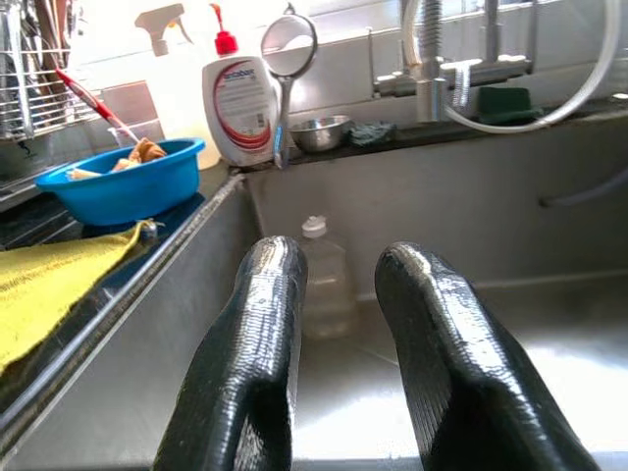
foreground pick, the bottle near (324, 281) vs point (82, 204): point (82, 204)
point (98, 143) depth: 58.8 cm
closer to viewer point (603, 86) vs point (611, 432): point (611, 432)
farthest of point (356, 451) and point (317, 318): point (317, 318)
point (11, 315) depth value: 24.6 cm
